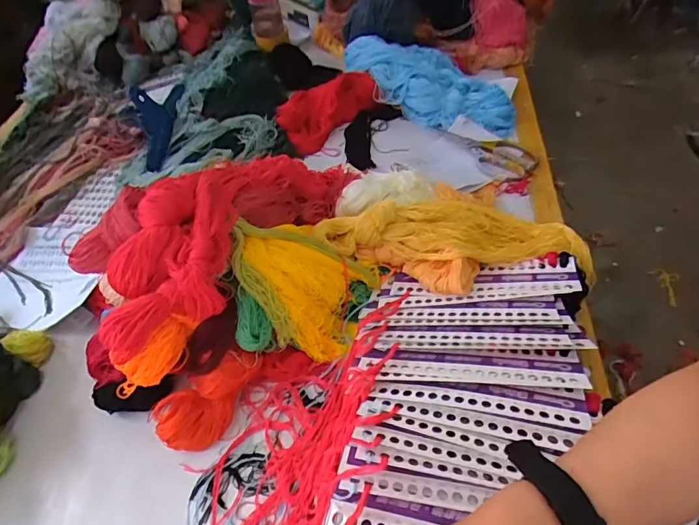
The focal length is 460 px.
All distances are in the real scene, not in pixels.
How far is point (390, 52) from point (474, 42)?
0.315m

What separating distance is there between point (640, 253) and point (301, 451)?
153.3 cm

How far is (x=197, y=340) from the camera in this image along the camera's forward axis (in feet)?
1.913

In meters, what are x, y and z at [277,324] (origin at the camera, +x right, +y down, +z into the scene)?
(-0.093, 0.079, 0.591)

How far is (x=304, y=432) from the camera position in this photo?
0.559 meters

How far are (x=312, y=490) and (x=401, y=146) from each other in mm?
662

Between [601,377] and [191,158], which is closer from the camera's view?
[601,377]

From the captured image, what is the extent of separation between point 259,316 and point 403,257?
22.3cm

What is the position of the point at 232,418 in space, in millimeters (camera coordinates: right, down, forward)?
(-148, 198, 582)

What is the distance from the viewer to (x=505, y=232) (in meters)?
0.694

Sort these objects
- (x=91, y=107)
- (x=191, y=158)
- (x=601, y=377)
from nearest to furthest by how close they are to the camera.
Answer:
1. (x=601, y=377)
2. (x=191, y=158)
3. (x=91, y=107)

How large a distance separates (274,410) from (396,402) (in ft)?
0.586

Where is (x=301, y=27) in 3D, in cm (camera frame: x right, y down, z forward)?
(-15.6, -75.5, 147.2)

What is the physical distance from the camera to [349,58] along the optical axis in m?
1.069

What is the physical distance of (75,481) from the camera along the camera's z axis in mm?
559

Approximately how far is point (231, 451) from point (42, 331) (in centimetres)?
36.9

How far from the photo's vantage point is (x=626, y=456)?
286 mm

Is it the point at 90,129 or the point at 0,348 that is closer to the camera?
the point at 0,348

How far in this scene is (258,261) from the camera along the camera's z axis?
0.599 m

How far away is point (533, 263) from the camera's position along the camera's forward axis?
64.9cm

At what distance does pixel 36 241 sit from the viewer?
2.750ft

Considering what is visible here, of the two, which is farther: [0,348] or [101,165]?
[101,165]

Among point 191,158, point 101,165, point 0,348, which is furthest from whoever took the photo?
point 101,165
